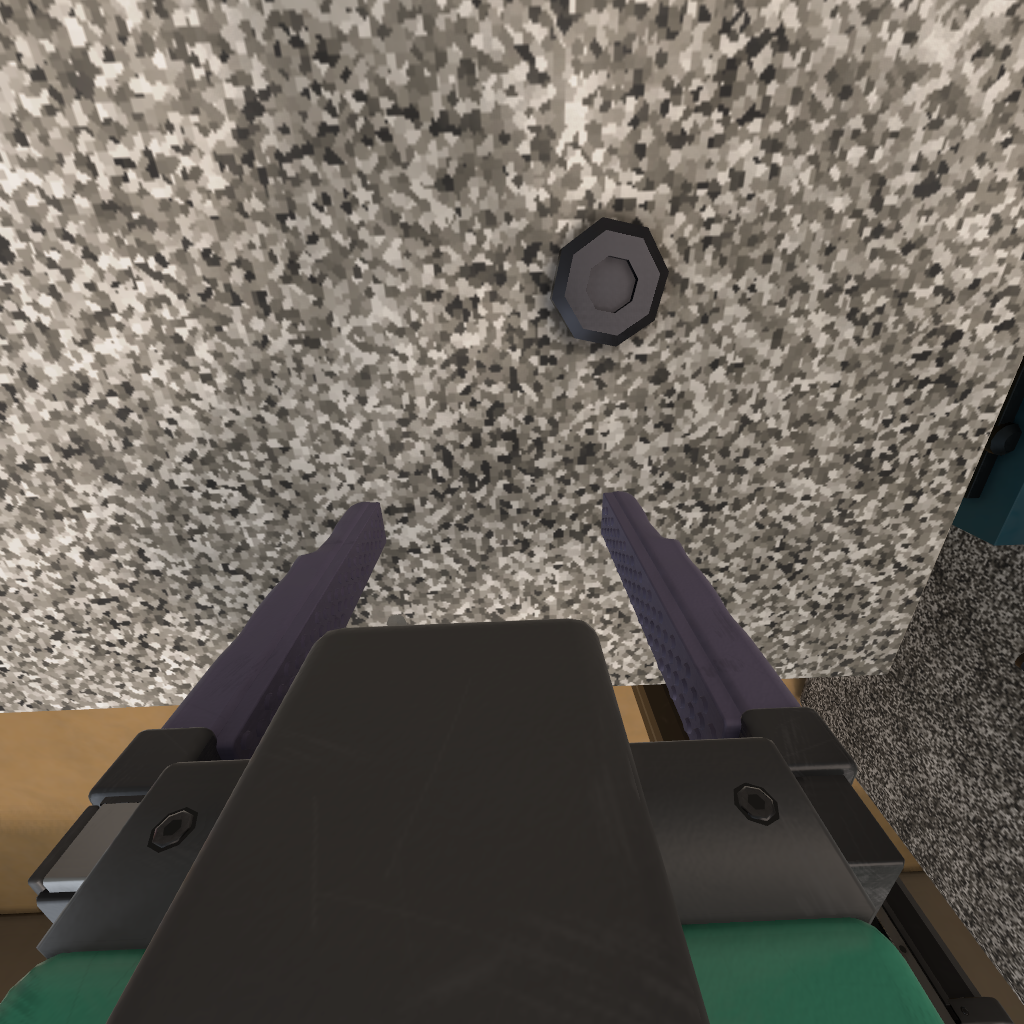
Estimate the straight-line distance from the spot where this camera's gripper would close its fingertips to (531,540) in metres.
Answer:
0.086

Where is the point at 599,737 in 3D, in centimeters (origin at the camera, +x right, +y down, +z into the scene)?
(0.7, 1.8, 3.6)

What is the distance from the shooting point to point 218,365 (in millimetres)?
209

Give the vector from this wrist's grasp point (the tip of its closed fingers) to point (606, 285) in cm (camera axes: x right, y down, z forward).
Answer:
(4.7, -9.8, 2.3)

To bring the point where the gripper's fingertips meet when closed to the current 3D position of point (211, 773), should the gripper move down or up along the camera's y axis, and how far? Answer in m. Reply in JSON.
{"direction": "down", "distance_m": 0.032}

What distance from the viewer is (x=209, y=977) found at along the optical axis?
24mm

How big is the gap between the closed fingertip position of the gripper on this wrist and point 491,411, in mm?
73

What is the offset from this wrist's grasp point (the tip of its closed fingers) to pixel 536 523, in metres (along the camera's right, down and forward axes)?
(0.021, 0.004, 0.079)

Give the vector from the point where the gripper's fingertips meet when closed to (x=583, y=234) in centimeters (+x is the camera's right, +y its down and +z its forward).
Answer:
(3.6, -11.4, 1.4)

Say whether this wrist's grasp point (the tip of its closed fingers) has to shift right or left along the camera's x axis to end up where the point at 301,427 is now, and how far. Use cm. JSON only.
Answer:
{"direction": "left", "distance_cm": 9.6}

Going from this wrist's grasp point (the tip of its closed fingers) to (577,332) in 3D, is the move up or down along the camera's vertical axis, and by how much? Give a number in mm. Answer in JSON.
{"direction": "up", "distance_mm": 80}

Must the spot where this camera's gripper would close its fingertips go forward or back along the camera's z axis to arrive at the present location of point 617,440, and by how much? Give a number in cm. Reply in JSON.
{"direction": "forward", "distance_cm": 6.0}

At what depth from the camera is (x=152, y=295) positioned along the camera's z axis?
196mm

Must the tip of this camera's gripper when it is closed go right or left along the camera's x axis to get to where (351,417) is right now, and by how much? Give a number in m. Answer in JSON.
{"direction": "left", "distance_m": 0.071}

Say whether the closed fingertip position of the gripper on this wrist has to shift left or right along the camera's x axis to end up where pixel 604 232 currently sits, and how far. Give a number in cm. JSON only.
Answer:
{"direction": "right", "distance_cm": 4.4}

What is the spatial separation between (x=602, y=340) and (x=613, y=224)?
4.4cm

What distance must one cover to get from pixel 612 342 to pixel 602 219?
0.154ft

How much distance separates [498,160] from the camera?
0.179m

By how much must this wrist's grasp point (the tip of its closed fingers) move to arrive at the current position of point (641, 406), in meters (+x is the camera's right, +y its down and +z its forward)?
(0.071, -0.054, 0.053)

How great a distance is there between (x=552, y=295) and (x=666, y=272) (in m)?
0.048
